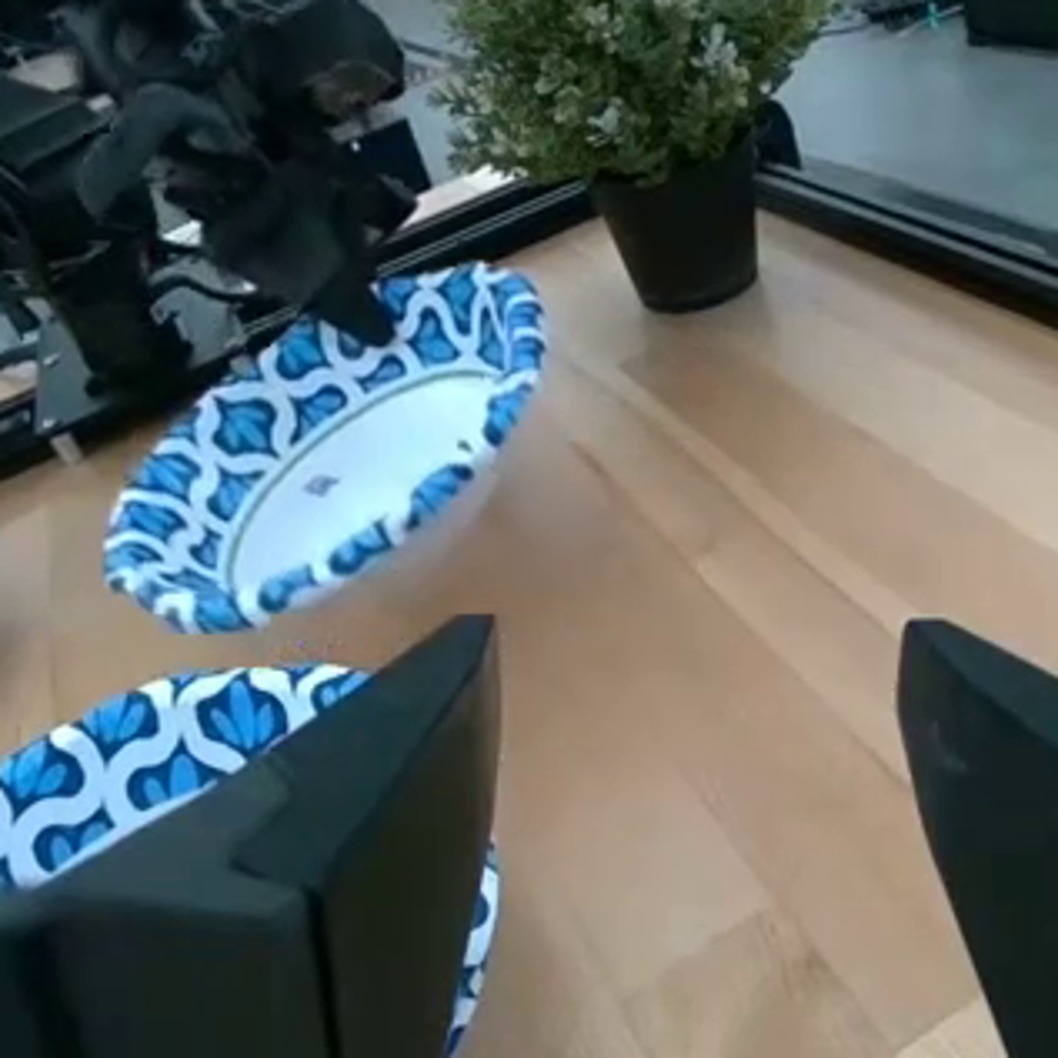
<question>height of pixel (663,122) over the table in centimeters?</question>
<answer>around 10.9 cm</answer>
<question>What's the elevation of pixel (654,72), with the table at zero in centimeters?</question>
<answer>around 13.1 cm</answer>
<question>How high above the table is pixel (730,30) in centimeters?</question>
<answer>around 13.6 cm</answer>
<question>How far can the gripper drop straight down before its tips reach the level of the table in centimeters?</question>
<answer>around 16.6 cm</answer>
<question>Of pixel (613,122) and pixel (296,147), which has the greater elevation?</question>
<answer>pixel (296,147)</answer>
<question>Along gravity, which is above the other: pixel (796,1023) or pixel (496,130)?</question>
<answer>pixel (496,130)</answer>
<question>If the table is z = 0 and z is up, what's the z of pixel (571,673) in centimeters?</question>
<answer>around 0.0 cm</answer>
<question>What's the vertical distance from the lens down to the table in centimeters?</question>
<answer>around 24.3 cm</answer>
